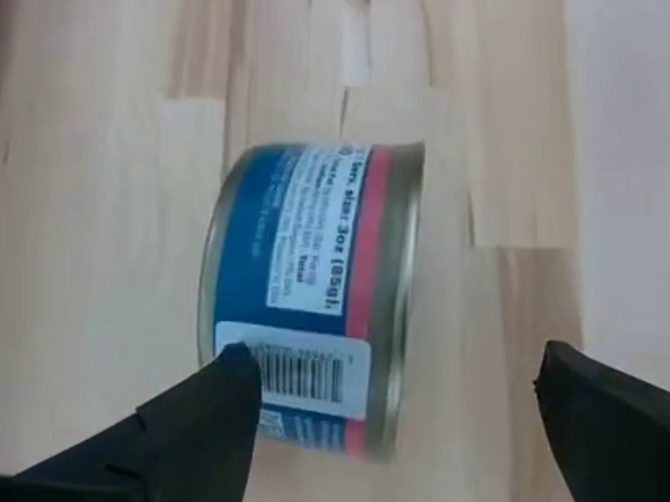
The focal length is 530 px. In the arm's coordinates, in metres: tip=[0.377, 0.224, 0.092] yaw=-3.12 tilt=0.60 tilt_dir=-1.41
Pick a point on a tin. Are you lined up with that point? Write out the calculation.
Tin: at (308, 297)
Where the gripper would land if lowered straight down: (397, 372)
Gap right in the image ~ -0.018 m
Gap up in the image ~ 0.014 m
Image right, in the arm's axes = (cos(yaw), sin(yaw)) = (cos(-3.12), sin(-3.12)) = (-1.000, -0.022)
Image up, in the arm's axes = (-sin(yaw), cos(yaw)) = (0.022, -1.000)
Move = gap right * image right + gap up * image up = -0.018 * (-1.000, -0.022) + 0.014 * (0.022, -1.000) = (0.018, -0.014) m
New position = tip + move = (0.377, 0.224) + (0.018, -0.014) = (0.395, 0.210) m
Length of the move = sqrt(0.018**2 + (-0.014)**2) = 0.023 m
Lined up (within 0.02 m)? 0.023 >= 0.02, so no
